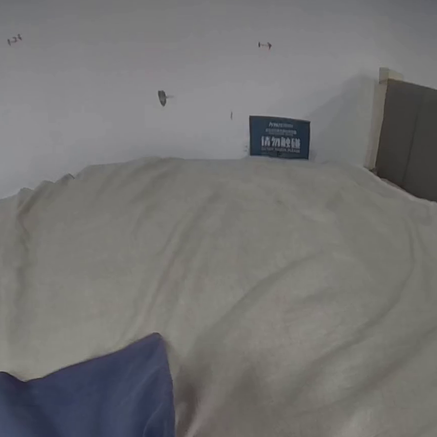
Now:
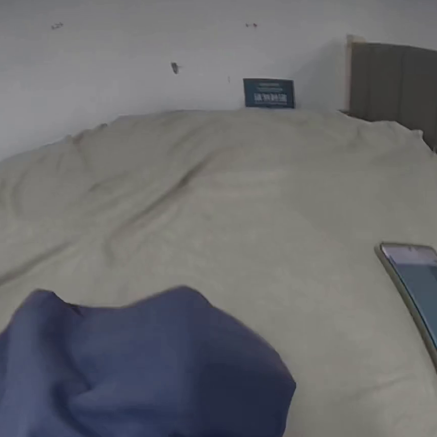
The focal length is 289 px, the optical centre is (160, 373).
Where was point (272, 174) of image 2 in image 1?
[341, 435]
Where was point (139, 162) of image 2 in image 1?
[102, 327]
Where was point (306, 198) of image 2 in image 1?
out of view
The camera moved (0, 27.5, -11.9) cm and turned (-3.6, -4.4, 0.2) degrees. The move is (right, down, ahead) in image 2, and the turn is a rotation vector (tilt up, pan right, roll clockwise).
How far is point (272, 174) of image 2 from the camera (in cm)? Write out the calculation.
Match in image 1: (341, 435)
Lens distortion: too large to triangulate
Estimated depth ≈ 28.2 cm
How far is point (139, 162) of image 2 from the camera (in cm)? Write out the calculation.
Match in image 1: (102, 327)
Lens distortion: too large to triangulate
Estimated depth ≈ 37.7 cm
